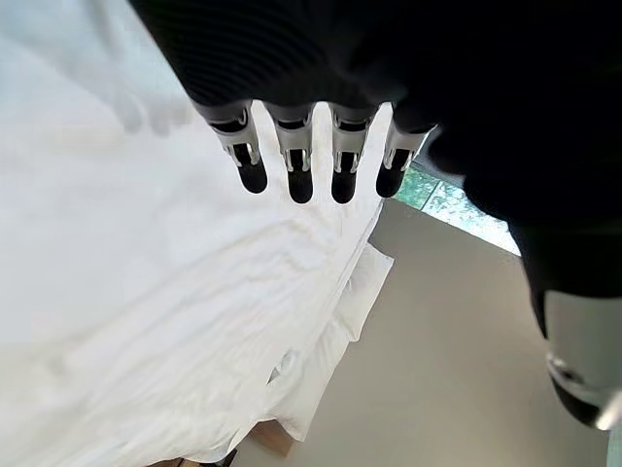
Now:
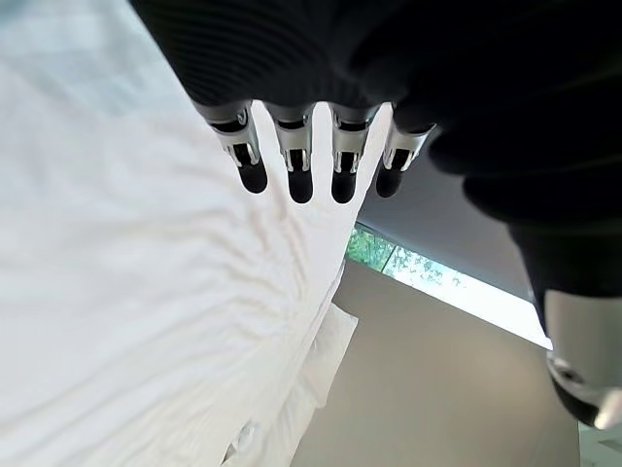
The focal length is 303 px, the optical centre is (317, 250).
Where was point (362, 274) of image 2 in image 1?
[400, 212]
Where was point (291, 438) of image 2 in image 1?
[327, 366]
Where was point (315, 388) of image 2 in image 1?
[350, 323]
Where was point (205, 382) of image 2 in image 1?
[257, 306]
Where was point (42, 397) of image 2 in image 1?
[120, 298]
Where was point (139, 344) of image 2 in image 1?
[203, 257]
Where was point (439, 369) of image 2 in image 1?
[476, 309]
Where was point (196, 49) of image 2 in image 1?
on the gripper
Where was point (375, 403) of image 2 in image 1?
[408, 338]
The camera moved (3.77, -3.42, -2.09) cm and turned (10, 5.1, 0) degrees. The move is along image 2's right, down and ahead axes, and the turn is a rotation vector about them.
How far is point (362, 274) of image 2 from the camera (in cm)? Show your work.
In image 1: (400, 212)
Lens distortion: small
Without the rotation = (400, 212) rotated by (-10, -5.1, 0) degrees = (371, 265)
Shift in x = 371 - 362 = 9 px, too small to triangulate
Depth by eye: about 152.3 cm
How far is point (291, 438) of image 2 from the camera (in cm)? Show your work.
In image 1: (327, 366)
Lens distortion: small
Without the rotation = (327, 366) rotated by (-10, -5.1, 0) degrees = (300, 432)
Shift in x = 300 - 291 = 9 px, too small to triangulate
Depth by eye: about 121.4 cm
